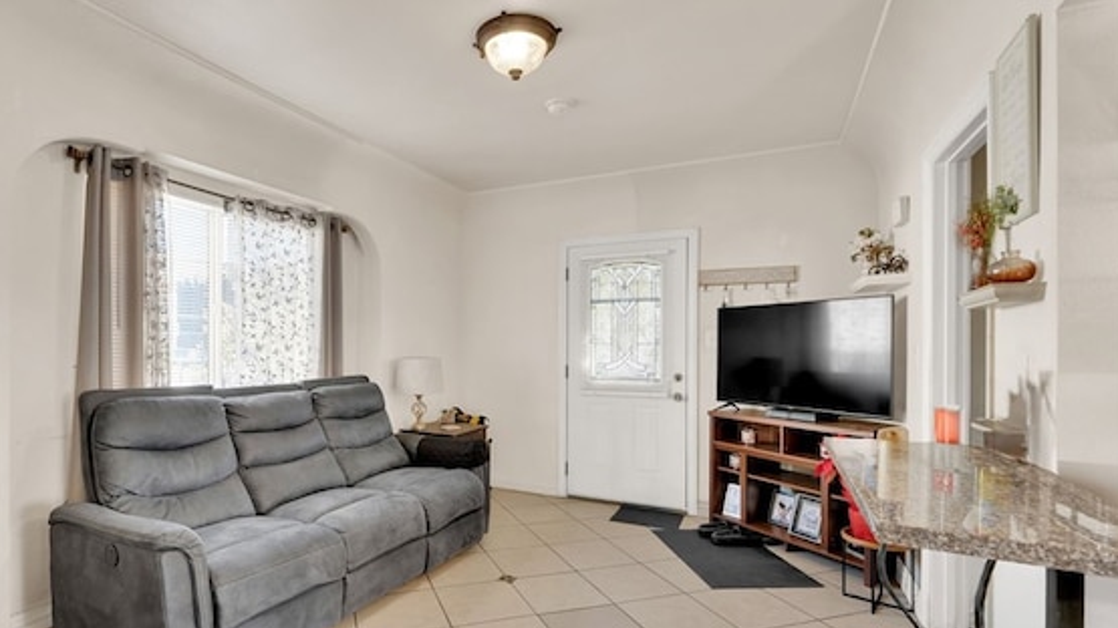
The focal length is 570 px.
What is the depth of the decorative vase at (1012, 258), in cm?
150.8
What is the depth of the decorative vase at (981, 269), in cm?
199.5
